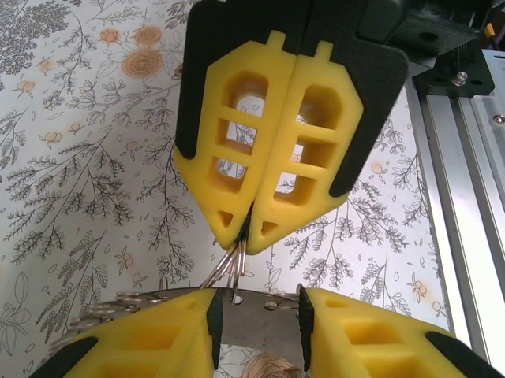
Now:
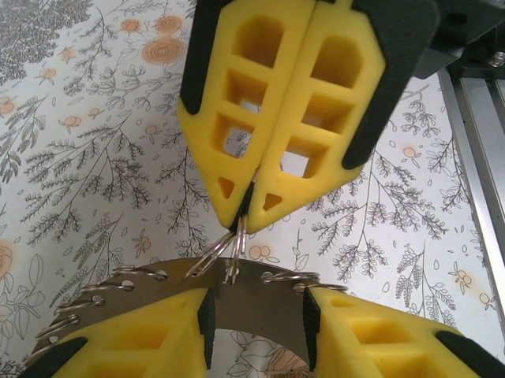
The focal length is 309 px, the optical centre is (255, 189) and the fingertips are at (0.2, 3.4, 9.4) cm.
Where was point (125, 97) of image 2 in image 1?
[105, 112]
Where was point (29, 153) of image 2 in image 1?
[10, 169]
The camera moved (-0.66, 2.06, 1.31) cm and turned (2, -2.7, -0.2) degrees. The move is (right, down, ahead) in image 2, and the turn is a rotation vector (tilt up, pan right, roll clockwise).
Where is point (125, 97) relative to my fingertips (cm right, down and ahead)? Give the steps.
Match in image 1: (105, 112)
Lens distortion: small
Corrected for the turn = (105, 112) rotated by (-2, 2.7, 0.2) degrees = (124, 124)
Parallax in y = 124 - 97 = 27 px
Pixels from centre = 124 - 189 = -65 px
Depth = (focal length * move down - pixels from centre * move ahead) / parallax = (309 * 2.06 - (-65) * 1.31) / 27 = (636.54 - (-85.15)) / 27 = 721.69 / 27 = 26.7 cm
Right of the camera ~ -11.4 cm
Down from the camera ~ -8.1 cm
Offset = (right, down, depth) - fingertips = (-11.4, -8.1, 26.7) - (0.2, 3.4, 9.4) = (-11.6, -11.5, 17.3) cm
Would closing now pinch that exact spot? no
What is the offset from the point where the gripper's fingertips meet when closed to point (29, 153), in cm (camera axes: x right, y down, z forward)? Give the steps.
Match in image 1: (10, 169)
Lens distortion: small
Corrected for the turn = (10, 169) rotated by (-2, 2.7, 0.2) degrees = (33, 180)
Parallax in y = 180 - 153 = 27 px
Pixels from centre = 180 - 189 = -9 px
Depth = (focal length * move down - pixels from centre * move ahead) / parallax = (309 * 2.06 - (-9) * 1.31) / 27 = (636.54 - (-11.79)) / 27 = 648.33 / 27 = 24.0 cm
Right of the camera ~ -17.8 cm
Down from the camera ~ -2.9 cm
Offset = (right, down, depth) - fingertips = (-17.8, -2.9, 24.0) - (0.2, 3.4, 9.4) = (-18.0, -6.3, 14.6) cm
Would closing now pinch that exact spot? no
